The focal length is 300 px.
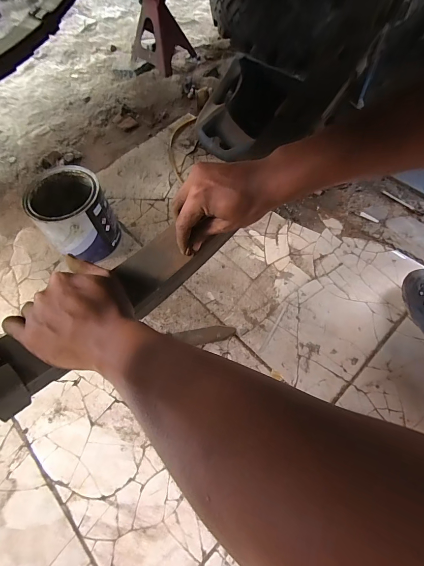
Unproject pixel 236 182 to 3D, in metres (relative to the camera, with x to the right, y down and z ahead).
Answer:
(0.026, -0.108, 0.322)

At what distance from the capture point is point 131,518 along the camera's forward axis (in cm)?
46.9

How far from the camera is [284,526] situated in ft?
0.351

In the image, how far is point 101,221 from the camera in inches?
24.54

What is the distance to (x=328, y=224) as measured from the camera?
28.49 inches

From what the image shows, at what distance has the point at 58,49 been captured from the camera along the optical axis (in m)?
1.130

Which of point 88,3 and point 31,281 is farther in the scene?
point 88,3

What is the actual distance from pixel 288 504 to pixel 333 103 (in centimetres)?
54.0

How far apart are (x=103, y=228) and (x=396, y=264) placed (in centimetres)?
63.3

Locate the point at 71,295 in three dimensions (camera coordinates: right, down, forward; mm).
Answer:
(-136, 12, 291)

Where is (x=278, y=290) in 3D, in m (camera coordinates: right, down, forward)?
(0.144, 0.017, 0.643)

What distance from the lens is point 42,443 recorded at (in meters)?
0.519

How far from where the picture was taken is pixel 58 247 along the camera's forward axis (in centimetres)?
62.5

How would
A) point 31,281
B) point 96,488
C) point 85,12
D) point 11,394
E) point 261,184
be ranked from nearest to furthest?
point 11,394 → point 261,184 → point 96,488 → point 31,281 → point 85,12

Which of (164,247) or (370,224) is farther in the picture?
(370,224)

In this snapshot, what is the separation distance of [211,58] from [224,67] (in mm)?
70

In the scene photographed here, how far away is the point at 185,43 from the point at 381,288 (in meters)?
0.968

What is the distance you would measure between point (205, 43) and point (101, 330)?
126.5cm

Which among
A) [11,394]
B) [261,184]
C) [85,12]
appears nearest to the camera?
[11,394]

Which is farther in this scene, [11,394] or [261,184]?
[261,184]

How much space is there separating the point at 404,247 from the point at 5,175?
1015mm

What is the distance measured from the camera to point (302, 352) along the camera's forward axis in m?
0.575

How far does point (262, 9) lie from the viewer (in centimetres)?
88.9
